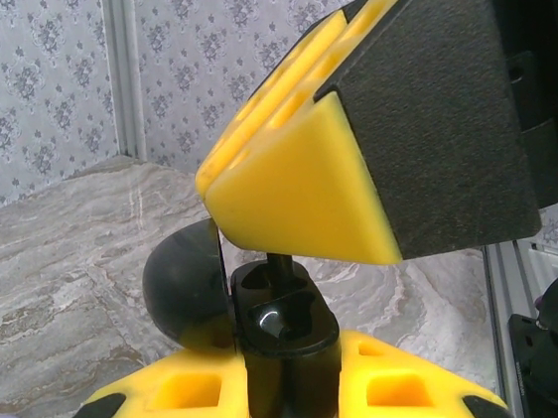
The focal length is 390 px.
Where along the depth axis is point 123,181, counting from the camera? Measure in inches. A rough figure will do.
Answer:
28
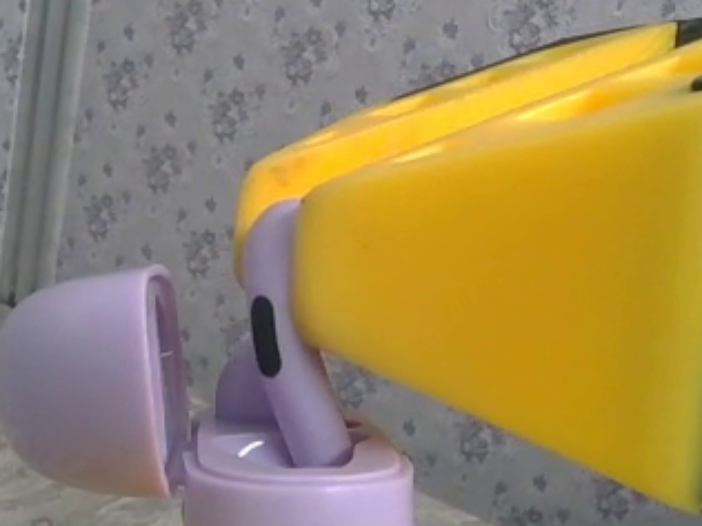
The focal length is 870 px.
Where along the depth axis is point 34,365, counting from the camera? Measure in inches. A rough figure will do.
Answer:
3
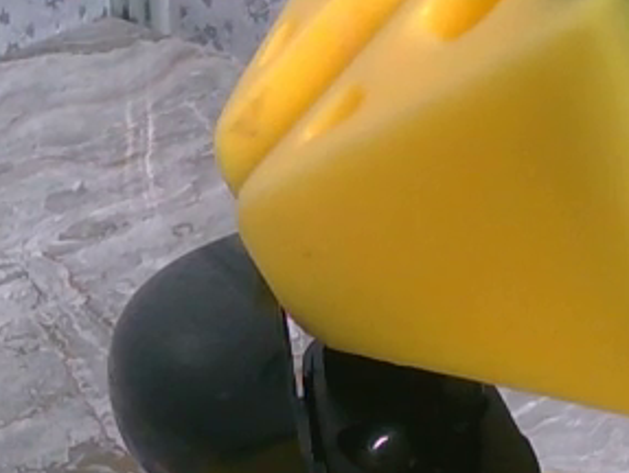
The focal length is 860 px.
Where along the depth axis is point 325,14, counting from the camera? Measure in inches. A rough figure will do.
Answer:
3
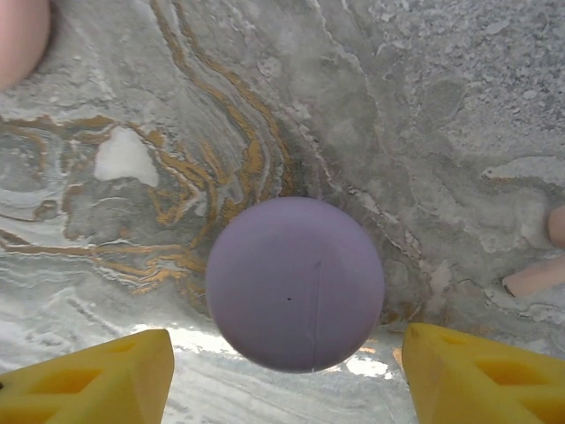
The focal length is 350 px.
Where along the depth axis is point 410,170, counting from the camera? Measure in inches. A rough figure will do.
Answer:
4
